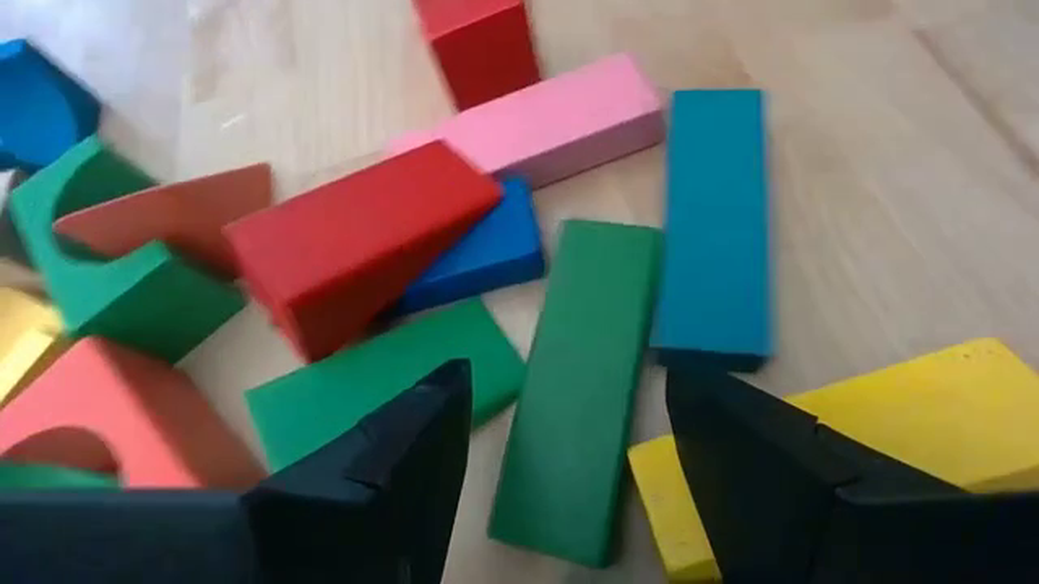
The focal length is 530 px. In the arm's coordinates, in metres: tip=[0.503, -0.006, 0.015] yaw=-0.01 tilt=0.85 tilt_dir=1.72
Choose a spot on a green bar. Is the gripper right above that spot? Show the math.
Green bar: at (578, 388)
Where the gripper would land: (573, 392)
Offset right in the image ≈ 0.001 m
Offset up in the image ≈ 0.001 m
Image right, in the arm's axes = (cos(yaw), sin(yaw)) = (cos(-0.01), sin(-0.01)) = (1.000, -0.010)
Image up, in the arm's axes = (-sin(yaw), cos(yaw)) = (0.010, 1.000)
Move = offset right · image right + offset up · image up = 0.001 · (1.000, -0.010) + 0.001 · (0.010, 1.000) = (0.001, 0.001) m
Goal = tip + move = (0.503, -0.006) + (0.001, 0.001) = (0.504, -0.005) m
Length of the move = √(0.001² + 0.001²) = 0.001 m
Lined up (within 0.02 m)? 0.001 < 0.02, so yes
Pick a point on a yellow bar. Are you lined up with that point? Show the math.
Yellow bar: at (911, 422)
Where the gripper would land: (573, 392)
Offset right in the image ≈ 0.062 m
Offset up in the image ≈ -0.009 m
Image right, in the arm's axes = (cos(yaw), sin(yaw)) = (cos(-0.01), sin(-0.01)) = (1.000, -0.010)
Image up, in the arm's axes = (-sin(yaw), cos(yaw)) = (0.010, 1.000)
Move = offset right · image right + offset up · image up = 0.062 · (1.000, -0.010) + (-0.009) · (0.010, 1.000) = (0.062, -0.010) m
Goal = tip + move = (0.503, -0.006) + (0.062, -0.010) = (0.565, -0.016) m
Length of the move = √(0.062² + (-0.010)²) = 0.063 m
Lined up (within 0.02 m)? 0.063 ≥ 0.02, so no
